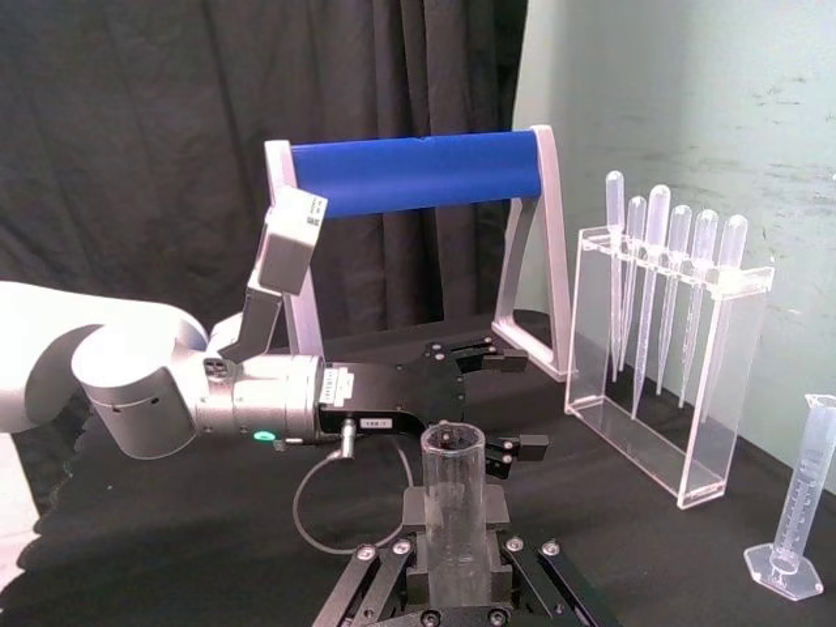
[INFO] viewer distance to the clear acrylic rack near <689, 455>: 38.2 cm.
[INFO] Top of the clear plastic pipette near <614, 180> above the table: 23.6 cm.
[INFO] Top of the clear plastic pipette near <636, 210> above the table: 21.8 cm.
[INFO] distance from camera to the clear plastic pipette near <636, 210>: 41.9 cm.
